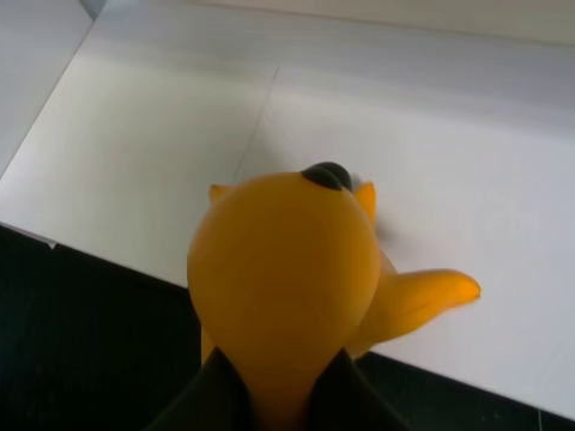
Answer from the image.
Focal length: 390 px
Input: What's the z-distance of the surface at (80,295) from the camera?
Output: 310 mm
Input: From the viewpoint of this shot, is the surface at (176,84) under 500 mm away? Answer yes or no.
Output: Yes
Input: Pick the nearer of the surface at (80,126) and the surface at (531,329).
Output: The surface at (531,329)
Input: The surface at (386,60) is less than 200 mm from camera, true? Answer yes or no.
Output: No
Input: Along the viewing direction, how far away is the surface at (186,238)?
Output: 220 mm
Input: What is the distance between the camera and the surface at (283,98)?
Output: 249 mm
Input: Based on this photo, what's the distance between the surface at (80,295) and the surface at (186,238)?
Output: 155 mm
